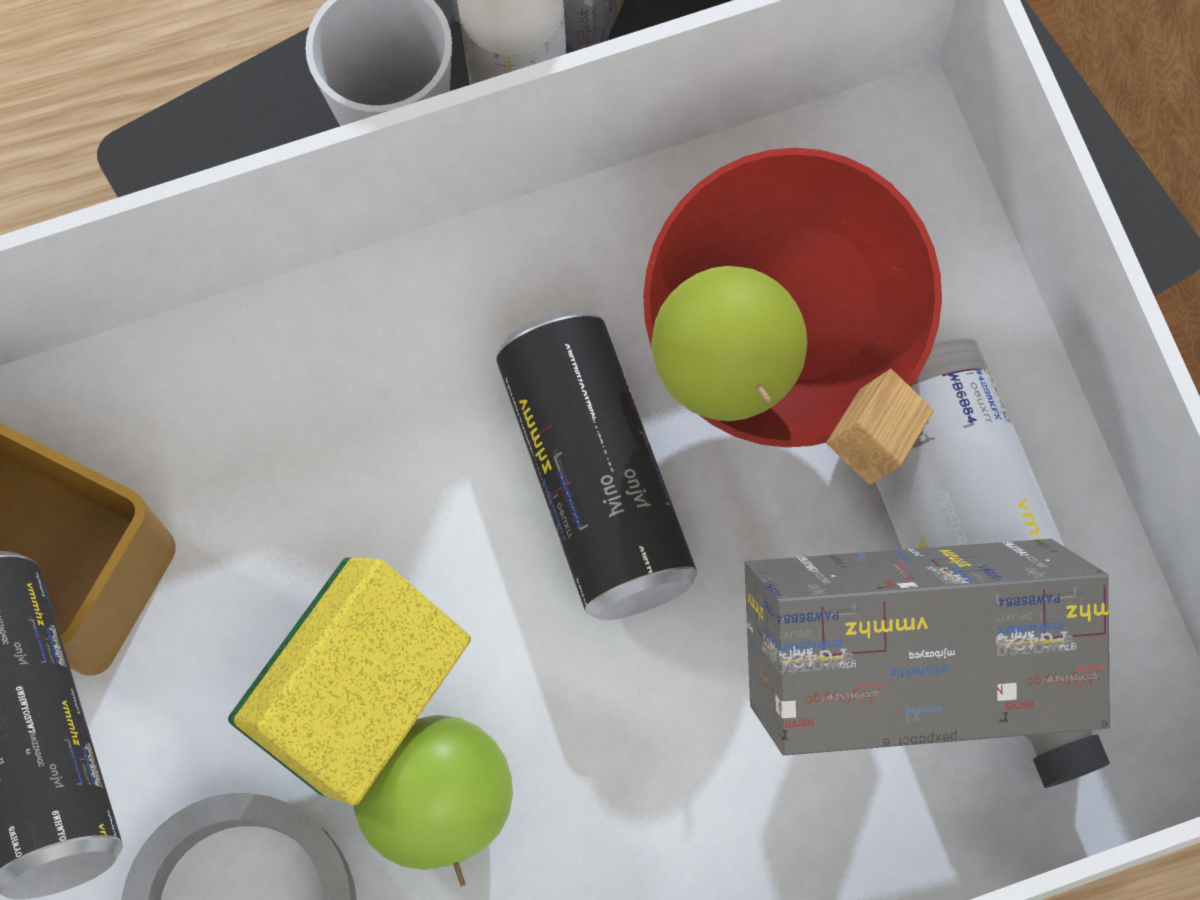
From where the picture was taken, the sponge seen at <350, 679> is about 886 mm away.
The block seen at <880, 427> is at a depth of 889 mm.
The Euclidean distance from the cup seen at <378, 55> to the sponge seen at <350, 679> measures 311 mm.
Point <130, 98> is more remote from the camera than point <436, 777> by 170 mm.
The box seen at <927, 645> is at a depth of 832 mm.
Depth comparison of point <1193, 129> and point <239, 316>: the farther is point <1193, 129>.
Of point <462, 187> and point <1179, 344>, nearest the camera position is point <462, 187>.
